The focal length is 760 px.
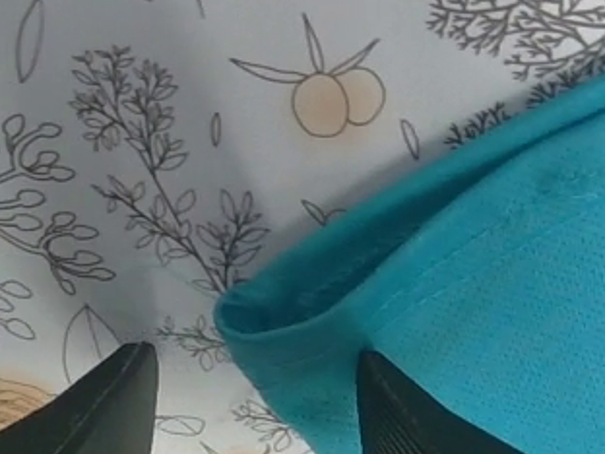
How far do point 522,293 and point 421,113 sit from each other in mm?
40

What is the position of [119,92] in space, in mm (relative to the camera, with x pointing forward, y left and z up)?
(124, 30, 22)

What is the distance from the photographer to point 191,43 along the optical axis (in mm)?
120

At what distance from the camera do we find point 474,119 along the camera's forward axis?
0.128 metres

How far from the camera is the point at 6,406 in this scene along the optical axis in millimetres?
158

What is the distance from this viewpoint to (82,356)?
0.152 metres

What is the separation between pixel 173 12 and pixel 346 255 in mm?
51

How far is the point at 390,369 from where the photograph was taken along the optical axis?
130 millimetres

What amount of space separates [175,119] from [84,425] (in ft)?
0.174

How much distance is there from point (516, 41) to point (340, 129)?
0.030 m

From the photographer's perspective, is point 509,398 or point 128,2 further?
point 509,398

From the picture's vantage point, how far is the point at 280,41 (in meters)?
0.120

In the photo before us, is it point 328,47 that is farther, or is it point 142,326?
point 142,326

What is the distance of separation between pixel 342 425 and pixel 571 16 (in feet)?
0.283

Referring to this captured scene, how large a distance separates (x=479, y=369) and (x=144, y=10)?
0.298 ft

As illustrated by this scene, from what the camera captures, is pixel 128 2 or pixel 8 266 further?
pixel 8 266

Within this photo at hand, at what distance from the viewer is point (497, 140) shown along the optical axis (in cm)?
12.7

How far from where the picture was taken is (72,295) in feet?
0.473

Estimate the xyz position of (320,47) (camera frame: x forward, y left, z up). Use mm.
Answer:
(121, -3, 28)

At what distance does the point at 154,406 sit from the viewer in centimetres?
15.1

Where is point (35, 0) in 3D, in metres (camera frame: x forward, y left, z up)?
(0.116, 0.041, 0.035)
